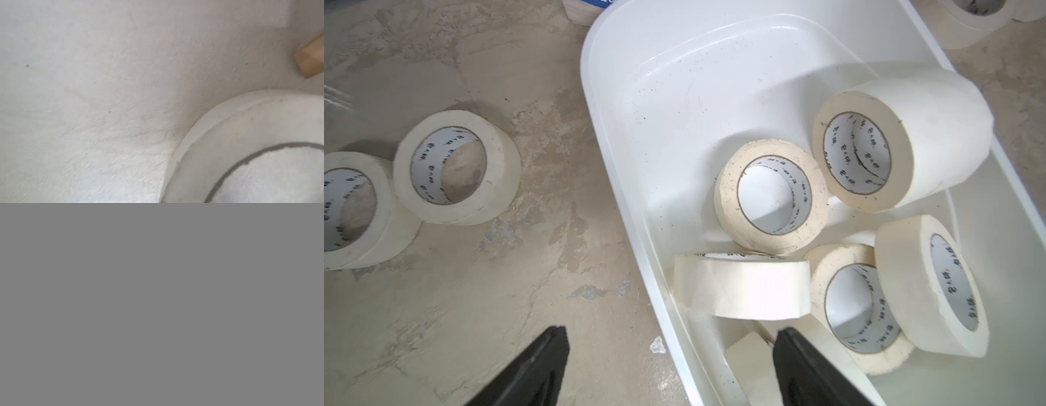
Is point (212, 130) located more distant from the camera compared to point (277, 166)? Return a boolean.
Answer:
false
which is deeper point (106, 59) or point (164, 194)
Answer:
point (106, 59)
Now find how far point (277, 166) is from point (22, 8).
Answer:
15.7 centimetres
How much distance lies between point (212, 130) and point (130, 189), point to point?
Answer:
6.9 centimetres
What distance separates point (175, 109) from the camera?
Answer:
13.3 centimetres
